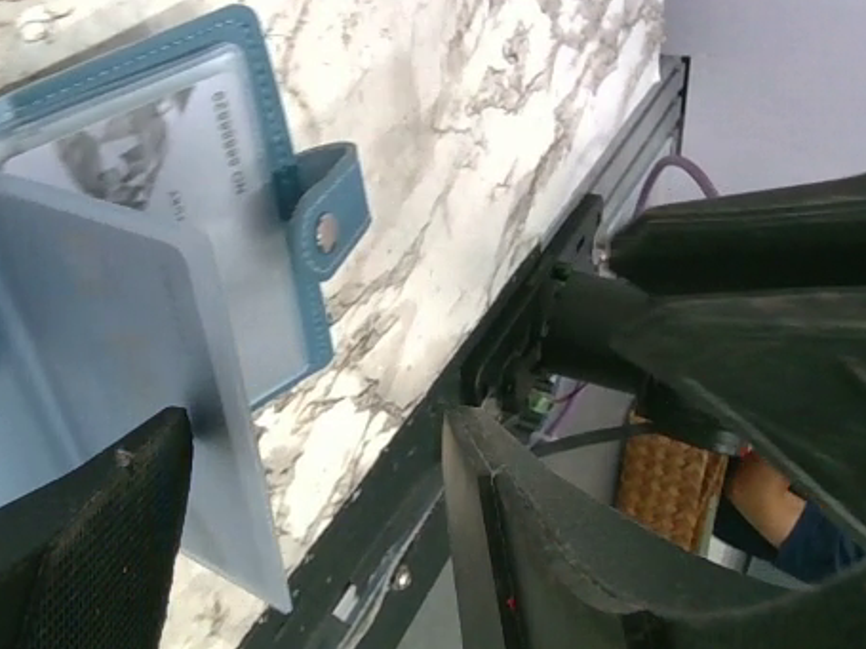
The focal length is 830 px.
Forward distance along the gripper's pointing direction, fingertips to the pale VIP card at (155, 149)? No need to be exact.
Approx. 6 centimeters.
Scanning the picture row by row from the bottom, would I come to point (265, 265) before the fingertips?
No.
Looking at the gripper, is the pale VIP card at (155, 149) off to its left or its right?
Left.
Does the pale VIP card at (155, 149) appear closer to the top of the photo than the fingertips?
Yes.
